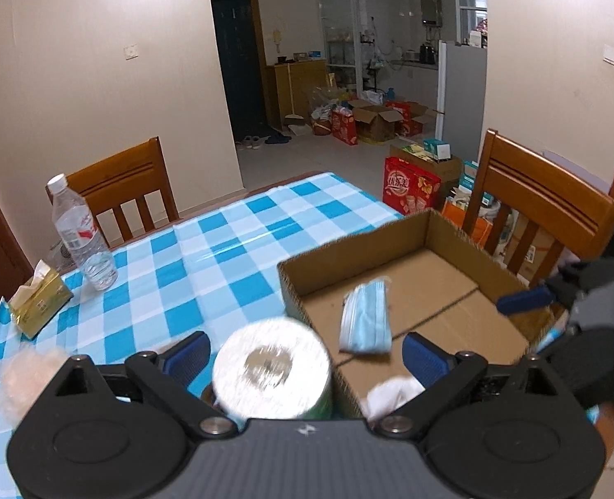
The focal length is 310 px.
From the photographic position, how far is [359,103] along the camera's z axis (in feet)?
10.504

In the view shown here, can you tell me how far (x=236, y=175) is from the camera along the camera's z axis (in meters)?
2.198

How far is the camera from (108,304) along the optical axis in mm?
441

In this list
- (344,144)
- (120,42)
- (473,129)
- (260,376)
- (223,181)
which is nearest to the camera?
(260,376)

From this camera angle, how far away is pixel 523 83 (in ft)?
3.724

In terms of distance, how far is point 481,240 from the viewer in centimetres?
144.8

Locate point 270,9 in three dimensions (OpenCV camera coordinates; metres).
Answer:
(-0.459, -3.034, 2.979)

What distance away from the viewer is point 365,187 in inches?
90.21

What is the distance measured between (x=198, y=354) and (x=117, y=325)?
38.1 centimetres

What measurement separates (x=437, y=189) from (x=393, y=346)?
5.041ft

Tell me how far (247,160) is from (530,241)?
9.046ft

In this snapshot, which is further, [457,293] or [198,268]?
[198,268]

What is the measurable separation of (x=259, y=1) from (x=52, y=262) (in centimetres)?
360.9

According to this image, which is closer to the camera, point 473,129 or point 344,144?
point 473,129

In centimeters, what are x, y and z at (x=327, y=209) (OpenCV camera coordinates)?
(4.1, -7.9, 60.7)

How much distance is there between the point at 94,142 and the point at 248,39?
2644mm

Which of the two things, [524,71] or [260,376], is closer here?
[260,376]

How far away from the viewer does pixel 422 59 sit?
376.2 cm

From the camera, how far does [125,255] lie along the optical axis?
54.8 centimetres

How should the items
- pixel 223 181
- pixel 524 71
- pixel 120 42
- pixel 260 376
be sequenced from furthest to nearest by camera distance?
pixel 223 181 → pixel 120 42 → pixel 524 71 → pixel 260 376

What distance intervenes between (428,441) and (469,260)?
1.290ft

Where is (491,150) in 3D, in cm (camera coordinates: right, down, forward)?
(44.9, -24.5, 62.3)

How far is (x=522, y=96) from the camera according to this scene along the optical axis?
118.0 centimetres
